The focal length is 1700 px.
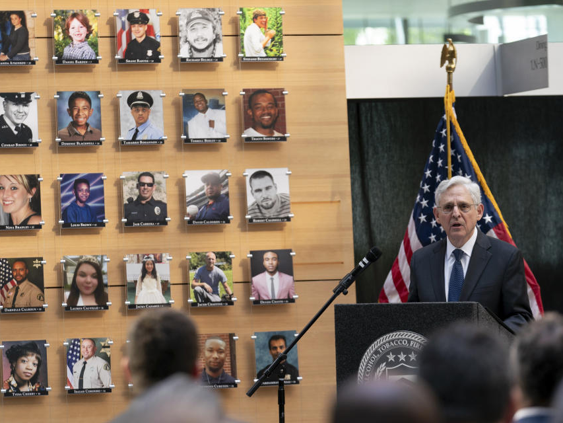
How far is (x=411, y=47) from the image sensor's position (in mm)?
12120

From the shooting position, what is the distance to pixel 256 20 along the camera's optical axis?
11.1 metres

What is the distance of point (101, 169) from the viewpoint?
35.9 feet

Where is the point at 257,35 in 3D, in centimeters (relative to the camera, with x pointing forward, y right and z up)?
(1114, -16, 116)

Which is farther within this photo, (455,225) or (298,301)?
(298,301)

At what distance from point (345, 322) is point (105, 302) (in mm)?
3807

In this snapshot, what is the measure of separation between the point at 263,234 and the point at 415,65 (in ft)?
6.26

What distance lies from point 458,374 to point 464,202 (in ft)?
20.1

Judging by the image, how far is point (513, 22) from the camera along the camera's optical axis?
40.9ft

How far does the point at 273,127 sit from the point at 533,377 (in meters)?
7.66

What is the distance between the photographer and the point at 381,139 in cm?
1328

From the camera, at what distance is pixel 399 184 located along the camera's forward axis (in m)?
13.3

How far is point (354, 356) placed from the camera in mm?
7126

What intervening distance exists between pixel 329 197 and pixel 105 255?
1.54 metres

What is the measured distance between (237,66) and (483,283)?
327cm

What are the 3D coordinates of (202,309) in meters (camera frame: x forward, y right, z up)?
(10.92, -0.51, -0.63)

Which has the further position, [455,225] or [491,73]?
[491,73]

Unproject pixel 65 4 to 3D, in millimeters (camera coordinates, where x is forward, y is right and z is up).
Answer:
(11042, -1410, 1344)

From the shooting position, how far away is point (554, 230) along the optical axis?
13.6 meters

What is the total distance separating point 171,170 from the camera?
1103cm

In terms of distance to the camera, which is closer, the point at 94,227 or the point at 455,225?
the point at 455,225
